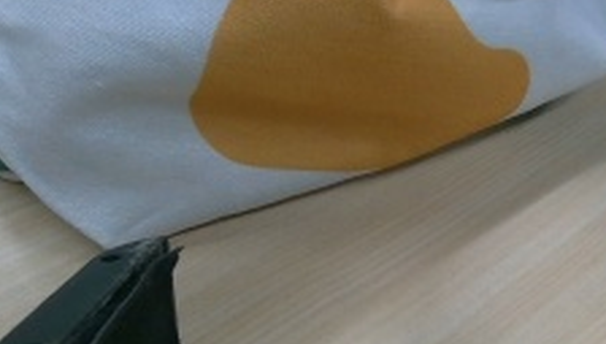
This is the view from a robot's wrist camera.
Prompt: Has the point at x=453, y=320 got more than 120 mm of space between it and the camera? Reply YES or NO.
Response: YES

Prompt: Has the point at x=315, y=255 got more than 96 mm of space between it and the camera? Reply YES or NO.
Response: YES

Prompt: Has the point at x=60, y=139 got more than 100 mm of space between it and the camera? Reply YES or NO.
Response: YES

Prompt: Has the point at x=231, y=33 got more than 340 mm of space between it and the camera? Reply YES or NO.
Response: NO

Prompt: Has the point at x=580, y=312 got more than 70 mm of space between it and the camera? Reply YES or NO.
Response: YES

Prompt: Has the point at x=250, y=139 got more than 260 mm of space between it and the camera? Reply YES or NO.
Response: NO

